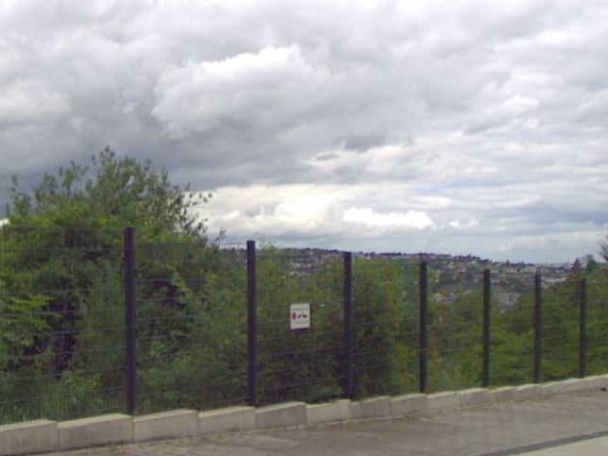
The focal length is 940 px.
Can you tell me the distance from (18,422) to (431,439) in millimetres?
4720

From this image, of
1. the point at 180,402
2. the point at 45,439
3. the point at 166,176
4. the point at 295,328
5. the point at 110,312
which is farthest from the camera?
the point at 166,176

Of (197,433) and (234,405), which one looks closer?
(197,433)

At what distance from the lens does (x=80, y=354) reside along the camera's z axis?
11.1m

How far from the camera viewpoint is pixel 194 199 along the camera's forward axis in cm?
2311

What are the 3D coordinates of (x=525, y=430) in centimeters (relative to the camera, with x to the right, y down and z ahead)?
(272, 244, 1211)

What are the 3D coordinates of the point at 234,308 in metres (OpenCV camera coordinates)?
(-1.02, 1.10, 13.44)

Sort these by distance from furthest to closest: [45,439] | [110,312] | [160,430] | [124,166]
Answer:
1. [124,166]
2. [110,312]
3. [160,430]
4. [45,439]

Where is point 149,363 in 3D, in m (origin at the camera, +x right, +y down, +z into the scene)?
(-2.08, 1.74, 12.41)

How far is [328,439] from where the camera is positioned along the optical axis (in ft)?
33.6

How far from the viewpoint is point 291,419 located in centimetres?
1167

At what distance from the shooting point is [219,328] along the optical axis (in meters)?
11.9

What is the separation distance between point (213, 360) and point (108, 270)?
13.6 feet

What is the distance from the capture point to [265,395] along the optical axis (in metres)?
12.4

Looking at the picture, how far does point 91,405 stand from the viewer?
438 inches

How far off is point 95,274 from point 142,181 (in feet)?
42.5

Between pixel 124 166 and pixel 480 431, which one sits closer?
pixel 480 431

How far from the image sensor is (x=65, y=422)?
8.94 metres

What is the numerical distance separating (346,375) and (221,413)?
3028mm

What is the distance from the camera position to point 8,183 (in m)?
14.1

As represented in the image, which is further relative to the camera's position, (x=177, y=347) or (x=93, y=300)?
(x=177, y=347)

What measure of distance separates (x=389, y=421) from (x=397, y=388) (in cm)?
238

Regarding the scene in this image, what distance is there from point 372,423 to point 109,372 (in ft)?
11.3
